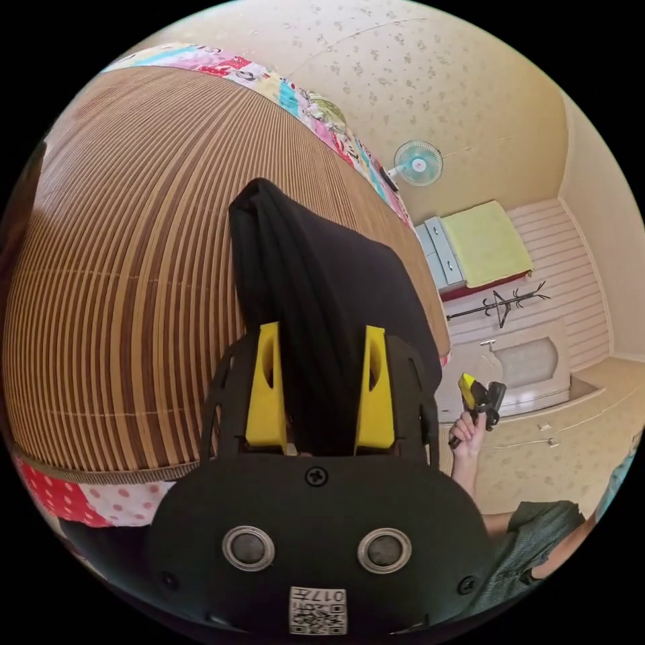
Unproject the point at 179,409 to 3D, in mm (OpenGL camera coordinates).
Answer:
(-153, -83, -152)

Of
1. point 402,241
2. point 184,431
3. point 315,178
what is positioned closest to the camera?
point 184,431

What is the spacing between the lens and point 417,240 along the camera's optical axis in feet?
5.188

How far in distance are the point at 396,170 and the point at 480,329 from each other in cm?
276.8

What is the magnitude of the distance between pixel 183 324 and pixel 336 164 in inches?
35.73

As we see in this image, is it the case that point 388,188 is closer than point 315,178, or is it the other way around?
point 315,178

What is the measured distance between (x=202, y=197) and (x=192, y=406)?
290 mm

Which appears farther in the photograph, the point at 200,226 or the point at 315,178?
the point at 315,178

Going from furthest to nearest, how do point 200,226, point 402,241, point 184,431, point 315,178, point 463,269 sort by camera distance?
point 463,269
point 402,241
point 315,178
point 200,226
point 184,431

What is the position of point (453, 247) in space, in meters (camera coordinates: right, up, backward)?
(2.047, 1.323, -2.477)

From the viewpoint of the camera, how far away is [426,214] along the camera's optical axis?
2576 millimetres

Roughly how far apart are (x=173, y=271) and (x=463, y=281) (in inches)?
126.46

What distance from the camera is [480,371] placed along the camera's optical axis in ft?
8.324

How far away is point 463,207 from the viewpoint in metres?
2.298

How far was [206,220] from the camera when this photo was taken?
0.213 m

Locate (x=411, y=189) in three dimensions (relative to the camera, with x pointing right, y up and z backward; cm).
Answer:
(118.9, 196.6, -206.0)

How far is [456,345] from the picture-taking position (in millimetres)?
2880

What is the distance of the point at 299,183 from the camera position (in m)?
0.410

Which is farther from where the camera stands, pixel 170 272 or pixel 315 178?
pixel 315 178

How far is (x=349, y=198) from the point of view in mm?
630

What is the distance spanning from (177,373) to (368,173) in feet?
5.291

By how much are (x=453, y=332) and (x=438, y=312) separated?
2084 millimetres

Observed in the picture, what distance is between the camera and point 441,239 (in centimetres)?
254.2
